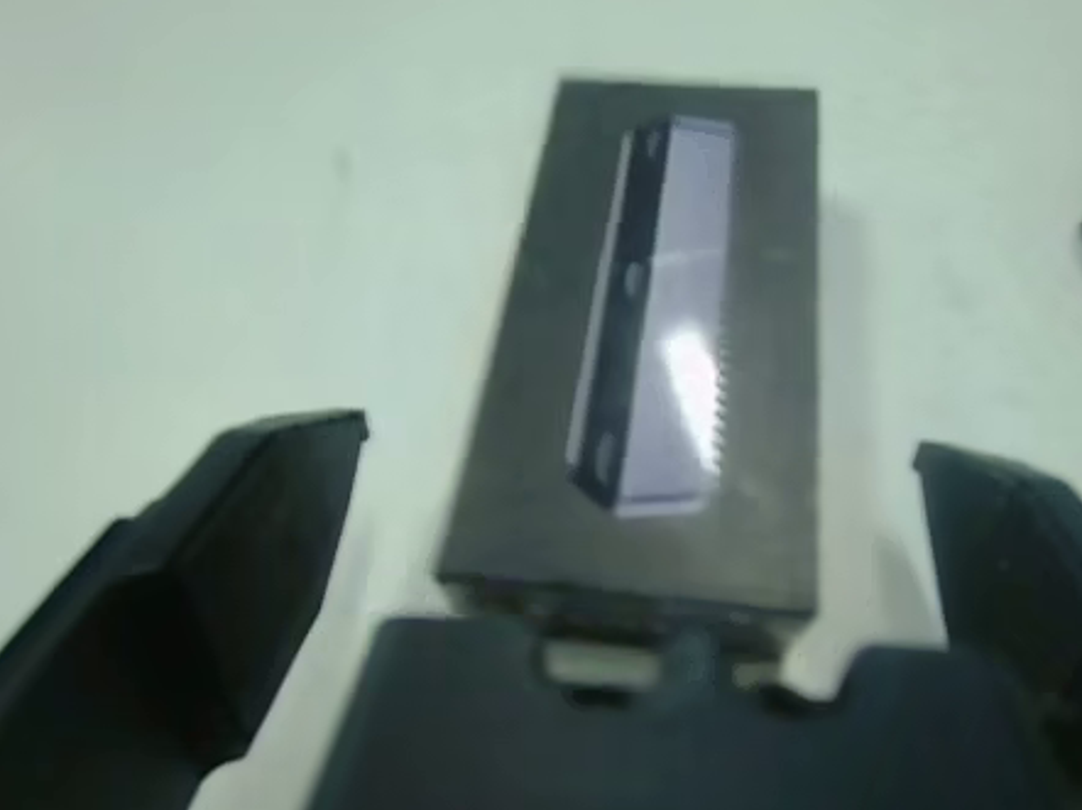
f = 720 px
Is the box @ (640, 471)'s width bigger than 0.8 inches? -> yes
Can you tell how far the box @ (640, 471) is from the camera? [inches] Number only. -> 4.1
